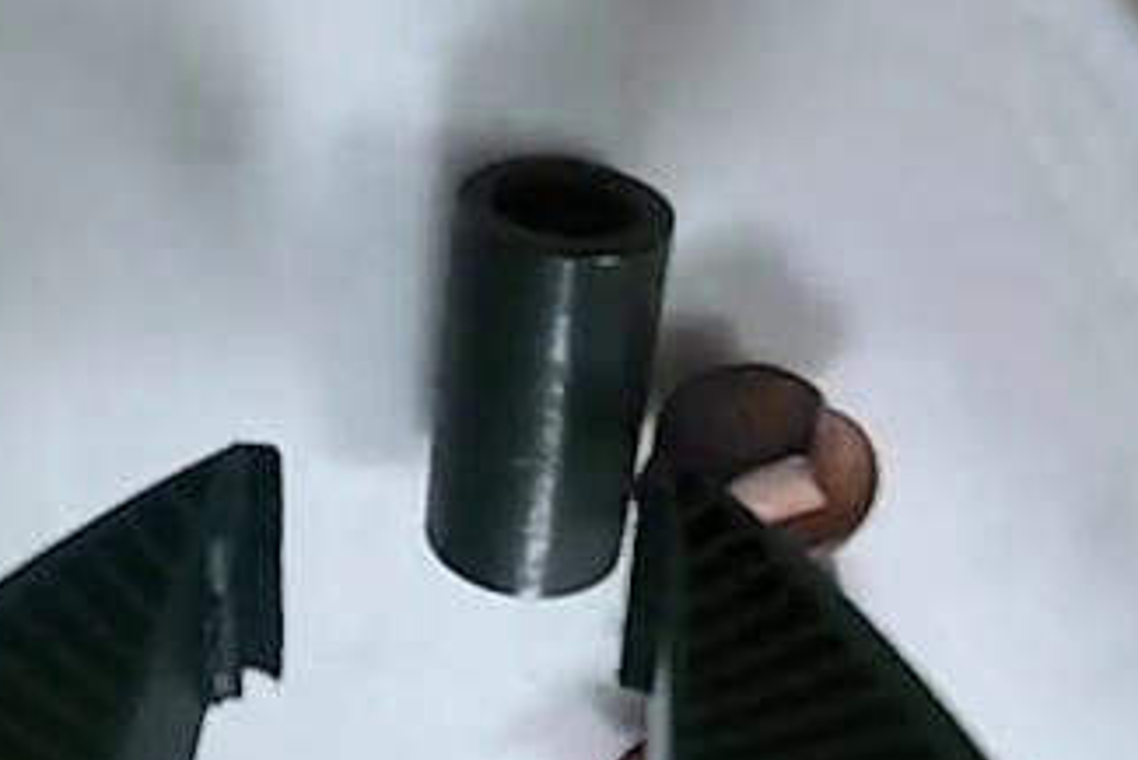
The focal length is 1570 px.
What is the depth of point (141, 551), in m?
0.12
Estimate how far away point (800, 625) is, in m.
0.11
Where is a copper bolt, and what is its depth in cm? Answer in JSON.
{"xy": [761, 450], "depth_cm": 13.2}
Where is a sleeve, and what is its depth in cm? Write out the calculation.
Pixel: (554, 376)
Endpoints: (512, 592), (570, 158)
Span in pixels = sqrt((570 - 512)**2 + (592 - 158)**2) = 438 px
Physical span ~ 3.5 cm
Distance = focal length * physical span / span in pixels = 1570 * 3.5 / 438 = 12.5 cm
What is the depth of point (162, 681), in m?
0.11
